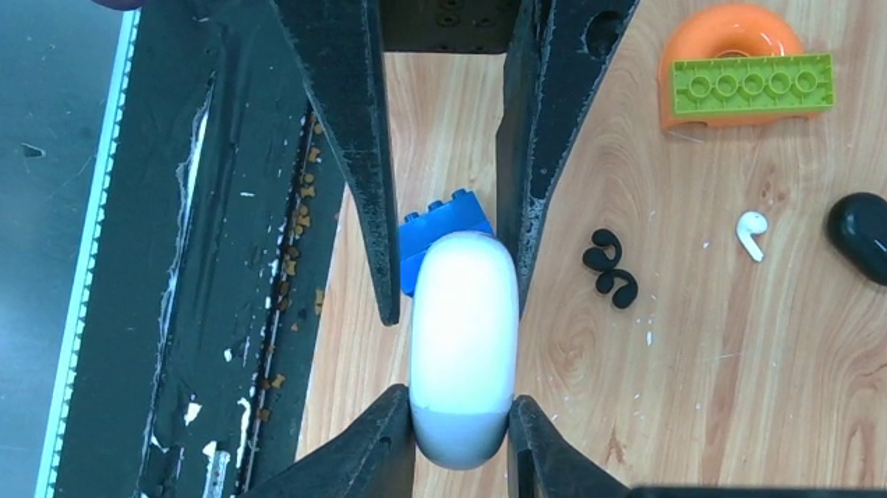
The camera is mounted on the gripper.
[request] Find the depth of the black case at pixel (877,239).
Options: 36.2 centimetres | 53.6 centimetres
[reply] 36.2 centimetres
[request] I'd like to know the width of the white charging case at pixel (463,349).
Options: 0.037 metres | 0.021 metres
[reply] 0.021 metres
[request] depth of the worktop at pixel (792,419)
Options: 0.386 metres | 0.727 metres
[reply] 0.386 metres
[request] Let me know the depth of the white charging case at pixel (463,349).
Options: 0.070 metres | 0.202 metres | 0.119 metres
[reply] 0.119 metres
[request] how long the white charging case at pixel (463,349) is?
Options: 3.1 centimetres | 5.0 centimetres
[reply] 5.0 centimetres
